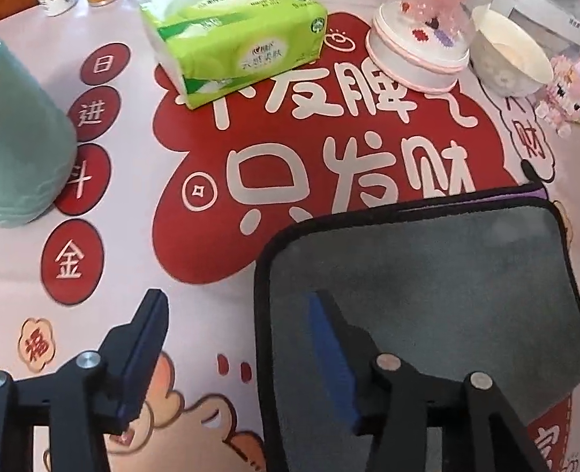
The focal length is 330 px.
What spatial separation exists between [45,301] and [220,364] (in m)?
0.133

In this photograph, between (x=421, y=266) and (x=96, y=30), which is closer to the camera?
(x=421, y=266)

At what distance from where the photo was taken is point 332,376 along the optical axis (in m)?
0.091

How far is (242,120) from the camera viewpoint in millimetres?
247

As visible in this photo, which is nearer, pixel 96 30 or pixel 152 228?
pixel 152 228

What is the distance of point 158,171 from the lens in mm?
225

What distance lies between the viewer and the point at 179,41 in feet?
0.621

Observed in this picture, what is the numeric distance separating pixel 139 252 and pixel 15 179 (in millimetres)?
103

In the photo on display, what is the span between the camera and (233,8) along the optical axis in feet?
0.654

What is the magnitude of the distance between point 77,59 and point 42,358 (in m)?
0.295

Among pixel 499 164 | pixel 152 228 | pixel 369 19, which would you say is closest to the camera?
pixel 152 228

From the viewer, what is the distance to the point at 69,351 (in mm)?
176

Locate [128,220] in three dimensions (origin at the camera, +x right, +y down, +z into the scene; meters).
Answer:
(-0.113, -0.010, 0.211)

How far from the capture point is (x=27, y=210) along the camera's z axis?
18.2 cm

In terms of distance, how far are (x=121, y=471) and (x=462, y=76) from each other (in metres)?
0.472

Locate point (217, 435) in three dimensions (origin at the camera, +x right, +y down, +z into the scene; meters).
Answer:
(-0.039, 0.125, 0.175)

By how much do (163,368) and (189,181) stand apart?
13.0cm

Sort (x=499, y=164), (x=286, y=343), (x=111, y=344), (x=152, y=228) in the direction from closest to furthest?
(x=111, y=344) < (x=286, y=343) < (x=152, y=228) < (x=499, y=164)

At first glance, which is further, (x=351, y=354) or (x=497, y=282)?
(x=497, y=282)

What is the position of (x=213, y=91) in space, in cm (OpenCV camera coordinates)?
(-5.8, -11.3, 23.6)

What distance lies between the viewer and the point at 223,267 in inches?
8.22

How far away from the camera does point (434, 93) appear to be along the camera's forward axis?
0.924 feet

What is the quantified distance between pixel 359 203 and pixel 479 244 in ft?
0.340
